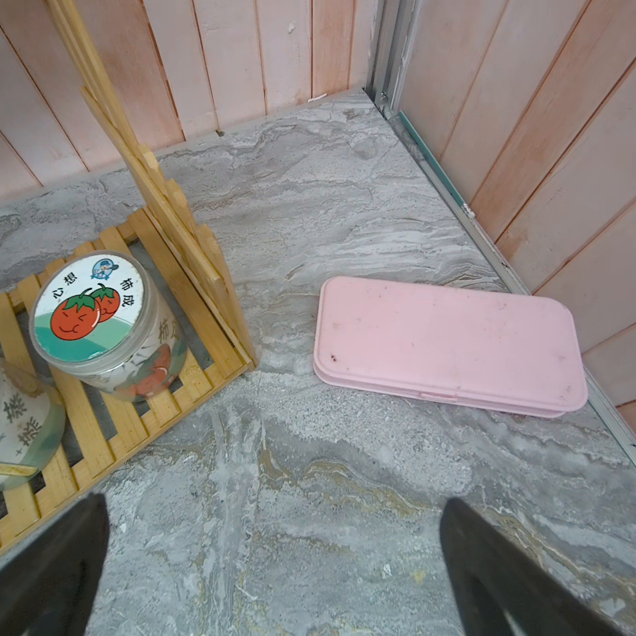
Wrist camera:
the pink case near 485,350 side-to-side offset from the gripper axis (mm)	right 170
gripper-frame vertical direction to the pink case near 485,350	down
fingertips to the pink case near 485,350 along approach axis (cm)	18
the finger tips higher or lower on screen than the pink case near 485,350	lower
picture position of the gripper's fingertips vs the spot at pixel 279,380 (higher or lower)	lower
